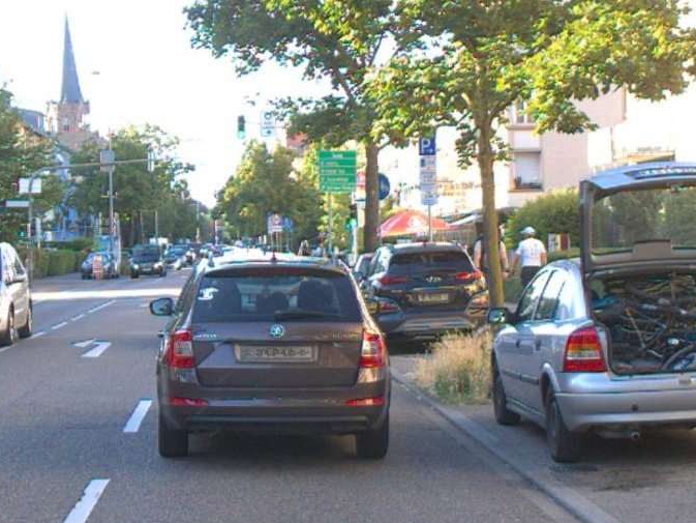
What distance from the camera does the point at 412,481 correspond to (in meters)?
11.1

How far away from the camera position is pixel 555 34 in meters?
17.9

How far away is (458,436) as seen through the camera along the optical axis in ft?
45.7

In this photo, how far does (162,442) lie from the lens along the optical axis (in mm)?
13150

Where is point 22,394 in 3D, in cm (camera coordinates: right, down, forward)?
(-348, 135, 1769)

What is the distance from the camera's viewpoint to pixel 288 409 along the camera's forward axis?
1134cm

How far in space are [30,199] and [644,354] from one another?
6757cm

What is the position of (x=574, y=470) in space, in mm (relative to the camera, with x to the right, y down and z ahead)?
(1545, 1362, 11539)

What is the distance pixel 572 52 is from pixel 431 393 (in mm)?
4011

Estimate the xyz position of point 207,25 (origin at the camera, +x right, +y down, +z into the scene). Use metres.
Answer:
(-3.04, -4.86, 35.86)

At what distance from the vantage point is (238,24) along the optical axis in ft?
116

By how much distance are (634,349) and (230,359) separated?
3071mm

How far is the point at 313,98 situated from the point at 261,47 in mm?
1551

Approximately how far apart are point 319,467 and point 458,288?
500 inches

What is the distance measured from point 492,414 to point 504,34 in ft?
14.6

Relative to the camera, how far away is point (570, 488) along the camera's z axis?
1082 cm

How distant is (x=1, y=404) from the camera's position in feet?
54.2

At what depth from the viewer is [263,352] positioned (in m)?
11.4
